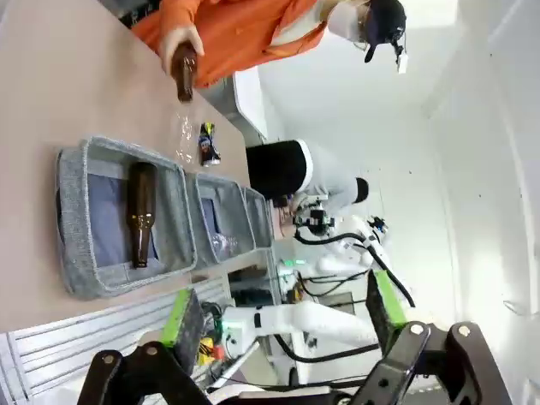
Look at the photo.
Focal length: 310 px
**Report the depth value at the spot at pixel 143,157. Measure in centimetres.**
52.8

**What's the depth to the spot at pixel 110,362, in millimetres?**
82

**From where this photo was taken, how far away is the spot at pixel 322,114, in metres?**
3.762

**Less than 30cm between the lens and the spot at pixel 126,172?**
No

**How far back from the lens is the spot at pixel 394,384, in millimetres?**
70

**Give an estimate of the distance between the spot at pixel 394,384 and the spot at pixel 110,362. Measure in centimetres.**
8.7

